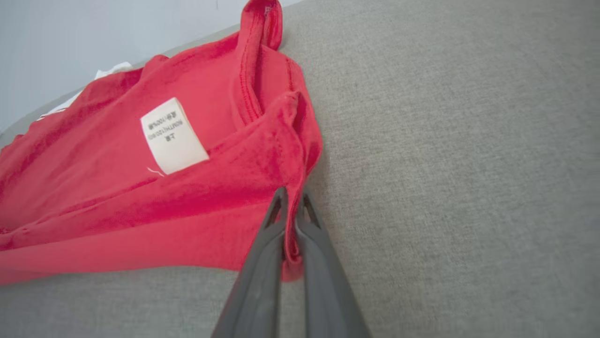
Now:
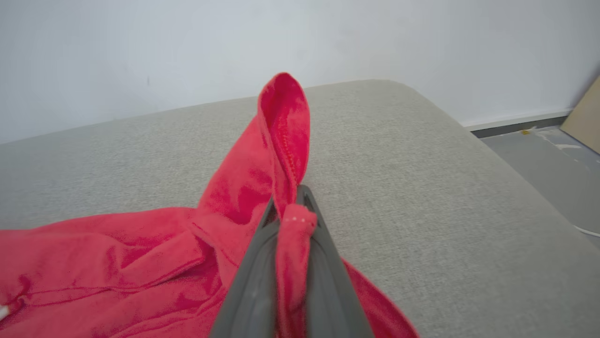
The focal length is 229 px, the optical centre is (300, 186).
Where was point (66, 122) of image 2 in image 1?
[148, 59]
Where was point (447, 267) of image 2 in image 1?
out of view
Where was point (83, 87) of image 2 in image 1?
[159, 18]
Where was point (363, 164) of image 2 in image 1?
[498, 13]
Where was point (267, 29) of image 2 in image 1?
out of view
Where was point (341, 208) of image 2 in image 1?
[481, 52]
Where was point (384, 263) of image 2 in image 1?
[550, 96]
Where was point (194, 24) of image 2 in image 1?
out of view
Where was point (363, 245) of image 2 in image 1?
[519, 81]
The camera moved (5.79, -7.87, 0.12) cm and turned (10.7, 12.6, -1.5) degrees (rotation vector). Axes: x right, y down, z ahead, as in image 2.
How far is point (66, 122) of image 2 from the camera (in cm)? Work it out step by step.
Same point in image 1: (148, 59)
Lens distortion: too large to triangulate
Estimated depth ≈ 52.0 cm
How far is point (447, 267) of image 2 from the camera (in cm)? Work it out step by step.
Same point in image 1: out of view, so can't triangulate
Estimated depth ≈ 16.1 cm
